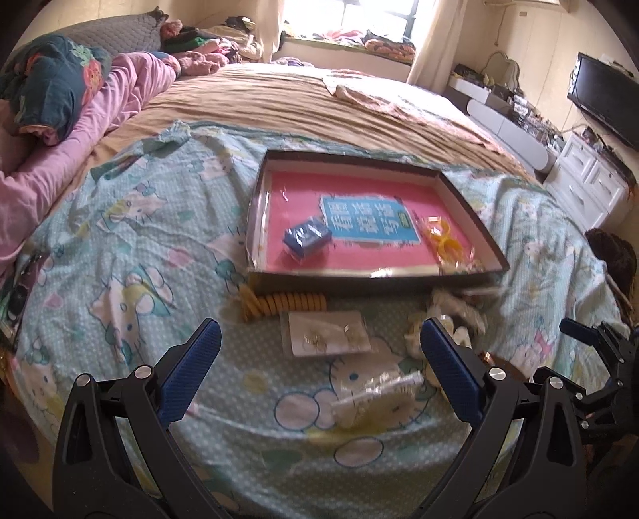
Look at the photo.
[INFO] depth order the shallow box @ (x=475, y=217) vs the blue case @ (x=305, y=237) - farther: the shallow box
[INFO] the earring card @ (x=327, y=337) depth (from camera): 186mm
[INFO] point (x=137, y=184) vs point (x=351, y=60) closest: point (x=137, y=184)
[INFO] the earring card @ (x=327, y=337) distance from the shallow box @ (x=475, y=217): 283mm
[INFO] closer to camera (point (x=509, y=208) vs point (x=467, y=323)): point (x=467, y=323)
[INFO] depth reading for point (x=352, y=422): 149mm
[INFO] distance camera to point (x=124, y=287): 186mm
